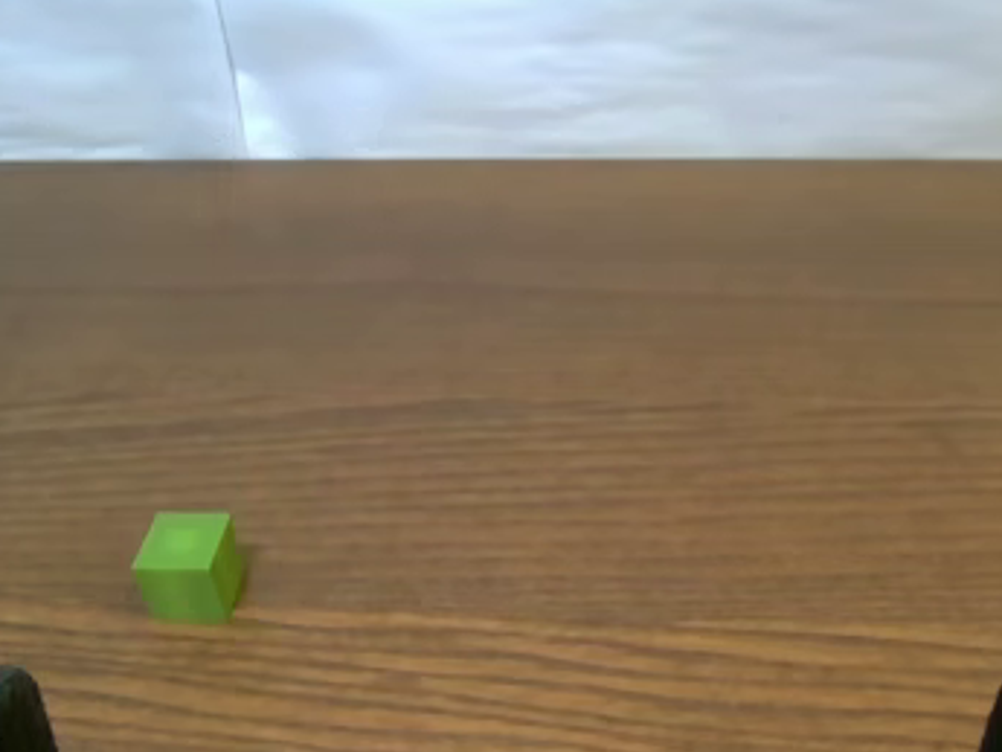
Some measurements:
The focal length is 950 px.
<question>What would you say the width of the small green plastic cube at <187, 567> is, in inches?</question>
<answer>1.4 inches</answer>
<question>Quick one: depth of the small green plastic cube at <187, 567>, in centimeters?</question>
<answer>31.5 centimeters</answer>
